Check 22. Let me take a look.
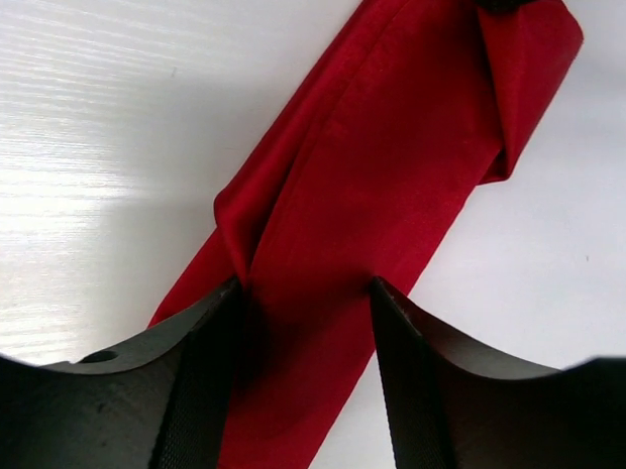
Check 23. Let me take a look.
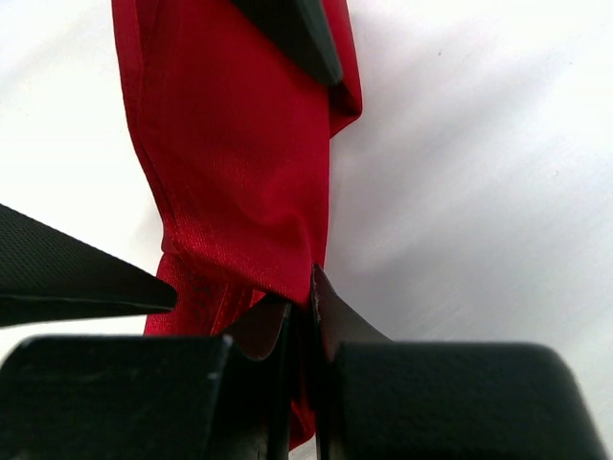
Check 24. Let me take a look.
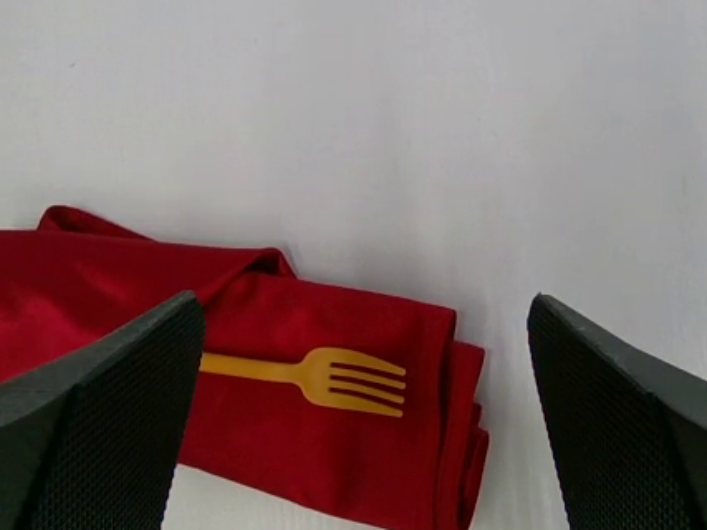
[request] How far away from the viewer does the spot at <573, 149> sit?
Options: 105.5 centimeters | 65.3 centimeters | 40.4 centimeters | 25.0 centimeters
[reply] 25.0 centimeters
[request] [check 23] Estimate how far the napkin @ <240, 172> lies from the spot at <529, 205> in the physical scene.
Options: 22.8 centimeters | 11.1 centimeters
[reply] 11.1 centimeters
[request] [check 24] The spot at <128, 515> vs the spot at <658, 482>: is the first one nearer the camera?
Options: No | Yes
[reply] No
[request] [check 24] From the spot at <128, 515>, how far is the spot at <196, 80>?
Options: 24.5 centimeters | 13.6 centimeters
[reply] 24.5 centimeters
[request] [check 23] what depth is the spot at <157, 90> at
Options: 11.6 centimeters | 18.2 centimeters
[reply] 11.6 centimeters
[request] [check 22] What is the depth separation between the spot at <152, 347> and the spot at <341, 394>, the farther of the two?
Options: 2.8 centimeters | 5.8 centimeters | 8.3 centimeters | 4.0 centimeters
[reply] 8.3 centimeters
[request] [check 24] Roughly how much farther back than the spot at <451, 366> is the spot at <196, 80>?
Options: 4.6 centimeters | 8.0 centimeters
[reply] 8.0 centimeters
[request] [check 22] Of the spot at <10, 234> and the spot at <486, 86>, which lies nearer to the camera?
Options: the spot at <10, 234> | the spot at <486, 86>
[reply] the spot at <10, 234>
